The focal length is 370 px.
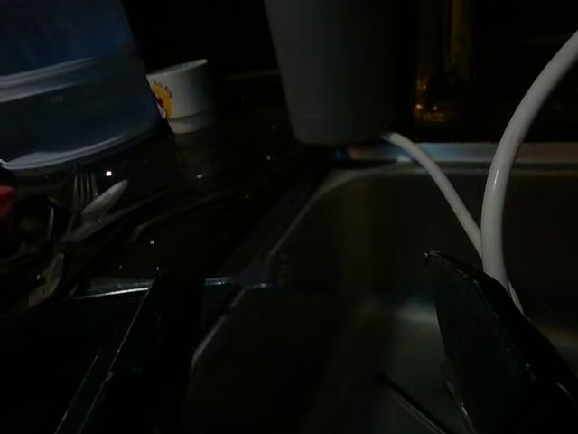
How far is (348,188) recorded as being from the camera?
34.5 cm

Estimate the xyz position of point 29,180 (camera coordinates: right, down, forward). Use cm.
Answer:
(-33.2, -3.3, 45.9)

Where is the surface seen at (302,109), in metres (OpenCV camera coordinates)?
(0.012, -0.093, 0.345)

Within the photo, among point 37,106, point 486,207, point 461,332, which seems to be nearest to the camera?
point 461,332

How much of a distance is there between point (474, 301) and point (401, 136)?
0.28 m

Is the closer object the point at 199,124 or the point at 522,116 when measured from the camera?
the point at 522,116

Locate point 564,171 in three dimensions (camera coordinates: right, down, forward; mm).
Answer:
(220, -28, 287)

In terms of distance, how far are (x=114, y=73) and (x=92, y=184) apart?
194mm

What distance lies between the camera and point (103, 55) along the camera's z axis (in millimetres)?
446

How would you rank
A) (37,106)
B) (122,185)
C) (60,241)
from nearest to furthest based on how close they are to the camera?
(60,241) → (122,185) → (37,106)

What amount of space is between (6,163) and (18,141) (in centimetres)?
3.4

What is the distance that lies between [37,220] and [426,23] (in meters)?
0.37

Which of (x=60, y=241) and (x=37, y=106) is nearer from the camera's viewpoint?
(x=60, y=241)

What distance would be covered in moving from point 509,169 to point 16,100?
52.0cm

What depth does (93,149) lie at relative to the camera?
1.512 feet

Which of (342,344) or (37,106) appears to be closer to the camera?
(342,344)

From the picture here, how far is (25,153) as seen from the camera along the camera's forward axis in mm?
485

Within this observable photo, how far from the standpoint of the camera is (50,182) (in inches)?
17.19

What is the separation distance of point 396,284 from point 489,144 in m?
0.17

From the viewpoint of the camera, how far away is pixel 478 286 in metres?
0.08

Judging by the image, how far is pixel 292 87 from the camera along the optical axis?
13.41 inches

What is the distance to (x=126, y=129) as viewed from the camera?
0.49m

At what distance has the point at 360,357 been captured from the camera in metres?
0.37
